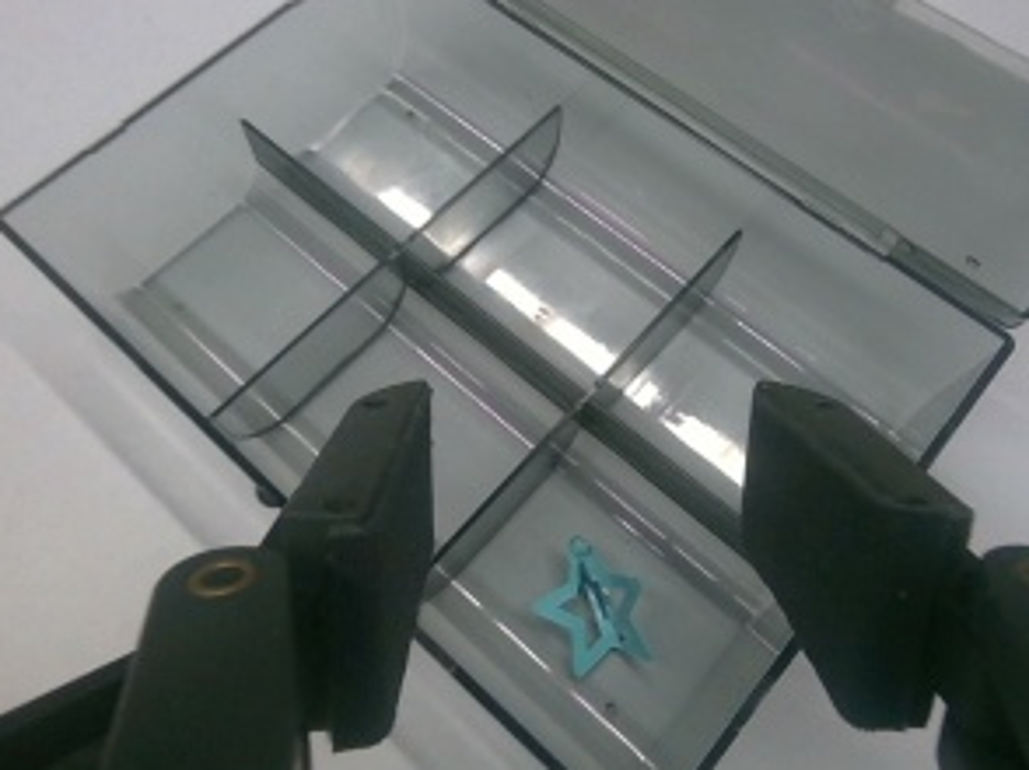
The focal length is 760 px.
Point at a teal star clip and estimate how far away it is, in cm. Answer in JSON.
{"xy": [607, 589], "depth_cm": 17.3}
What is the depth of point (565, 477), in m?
0.182
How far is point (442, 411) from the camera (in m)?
0.191
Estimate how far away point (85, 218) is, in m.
0.176
